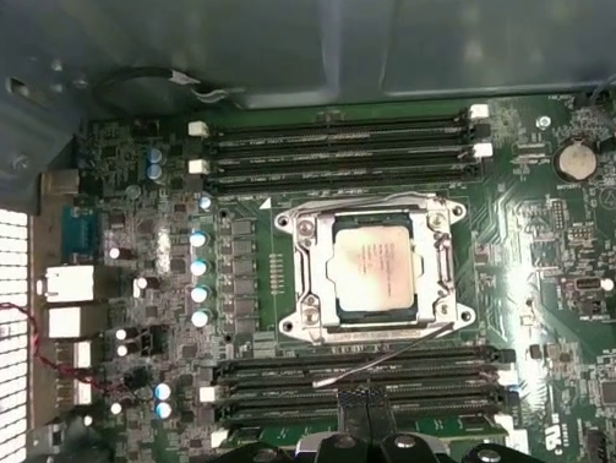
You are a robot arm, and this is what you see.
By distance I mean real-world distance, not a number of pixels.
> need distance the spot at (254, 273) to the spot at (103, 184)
The 3D distance between the spot at (254, 273) and the spot at (103, 184) comes to 9.8 centimetres.
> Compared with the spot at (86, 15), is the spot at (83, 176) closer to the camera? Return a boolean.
False
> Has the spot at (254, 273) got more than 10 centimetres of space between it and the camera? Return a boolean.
True
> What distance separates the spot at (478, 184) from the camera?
The camera depth at the spot at (478, 184) is 25.8 centimetres.
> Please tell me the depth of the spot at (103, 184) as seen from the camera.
The distance from the camera to the spot at (103, 184) comes out to 27.2 centimetres.
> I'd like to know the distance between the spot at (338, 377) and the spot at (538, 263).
The direct distance between the spot at (338, 377) and the spot at (538, 263) works out to 12.2 centimetres.
